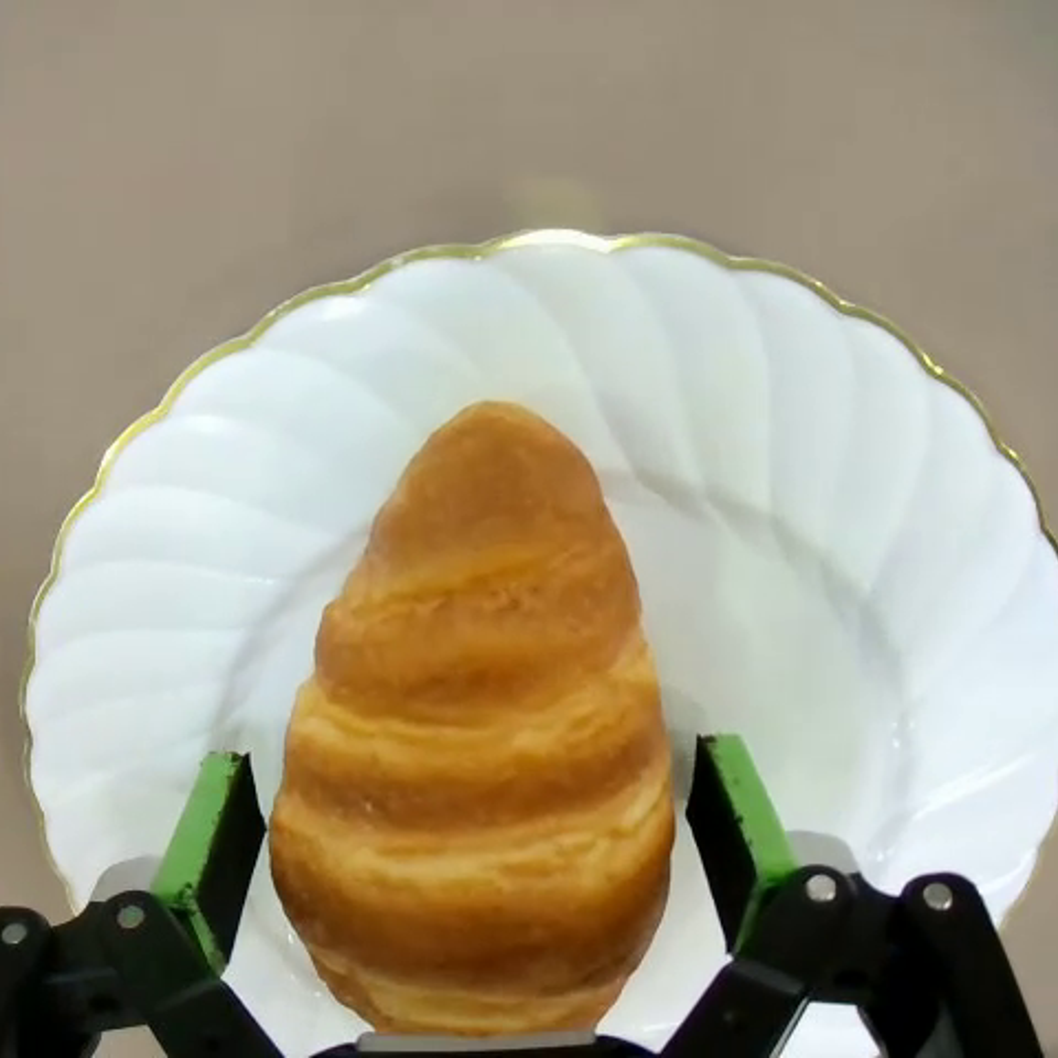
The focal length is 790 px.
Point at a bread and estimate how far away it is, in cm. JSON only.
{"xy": [477, 686], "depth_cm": 10.8}
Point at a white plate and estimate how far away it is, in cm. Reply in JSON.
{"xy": [829, 508], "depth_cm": 12.6}
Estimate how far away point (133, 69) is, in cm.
12.6
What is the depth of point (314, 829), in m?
0.109
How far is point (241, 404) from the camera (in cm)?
12.8
